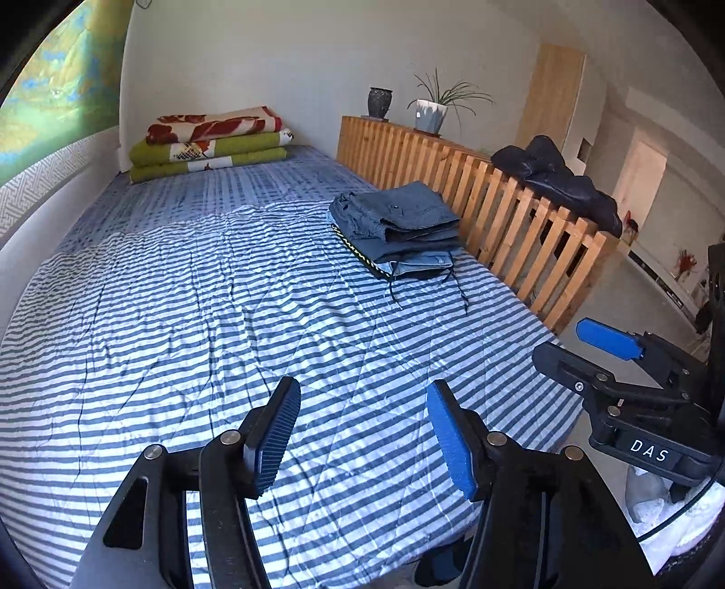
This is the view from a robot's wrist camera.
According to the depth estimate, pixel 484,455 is 7.6 centimeters from the camera.
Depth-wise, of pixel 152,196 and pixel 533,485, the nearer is pixel 533,485.
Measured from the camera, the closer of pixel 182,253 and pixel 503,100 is pixel 182,253.
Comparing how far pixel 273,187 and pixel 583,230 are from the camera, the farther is pixel 273,187.
